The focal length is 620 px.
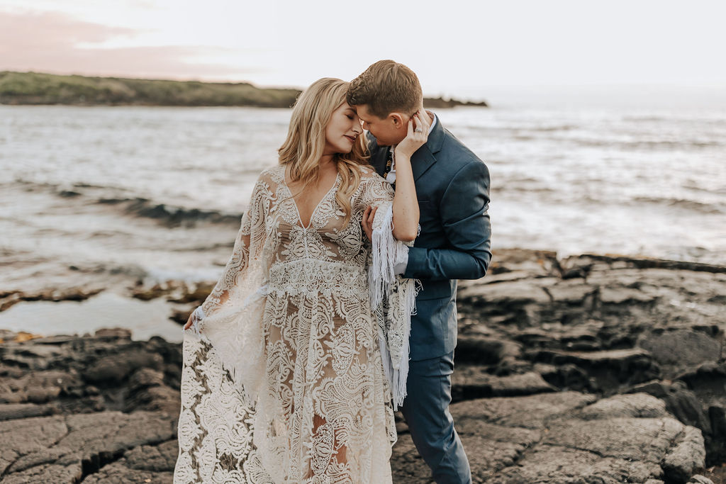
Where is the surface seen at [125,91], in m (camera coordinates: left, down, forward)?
(29.13, -18.55, 76.62)

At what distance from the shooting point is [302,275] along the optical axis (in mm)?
2652

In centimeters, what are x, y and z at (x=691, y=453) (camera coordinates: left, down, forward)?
(-190, 122, 360)

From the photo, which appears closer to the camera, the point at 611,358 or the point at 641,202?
the point at 611,358

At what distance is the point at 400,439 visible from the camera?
413 cm

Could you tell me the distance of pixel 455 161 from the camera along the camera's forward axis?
253 cm

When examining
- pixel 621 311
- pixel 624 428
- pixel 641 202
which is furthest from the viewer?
pixel 641 202

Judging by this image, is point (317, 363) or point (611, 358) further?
point (611, 358)

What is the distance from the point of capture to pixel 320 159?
103 inches

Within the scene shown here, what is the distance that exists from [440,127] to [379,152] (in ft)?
1.20

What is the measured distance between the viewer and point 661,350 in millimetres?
5418

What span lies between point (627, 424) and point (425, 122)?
262 centimetres

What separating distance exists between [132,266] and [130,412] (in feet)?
19.3

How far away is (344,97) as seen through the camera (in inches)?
99.7

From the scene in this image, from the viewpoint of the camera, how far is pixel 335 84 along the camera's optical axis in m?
2.55

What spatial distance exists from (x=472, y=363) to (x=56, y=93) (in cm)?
7659

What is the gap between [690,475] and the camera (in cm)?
345

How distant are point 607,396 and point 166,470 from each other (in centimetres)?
323

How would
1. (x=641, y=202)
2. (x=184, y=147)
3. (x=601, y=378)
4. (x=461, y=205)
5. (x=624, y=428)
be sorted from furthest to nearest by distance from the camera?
(x=184, y=147)
(x=641, y=202)
(x=601, y=378)
(x=624, y=428)
(x=461, y=205)

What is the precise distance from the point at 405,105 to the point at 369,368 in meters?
1.10

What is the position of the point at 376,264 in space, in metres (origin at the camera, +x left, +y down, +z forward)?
(-0.06, 0.09, 2.52)

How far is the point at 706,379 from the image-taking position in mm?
4781

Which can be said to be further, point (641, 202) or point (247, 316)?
point (641, 202)
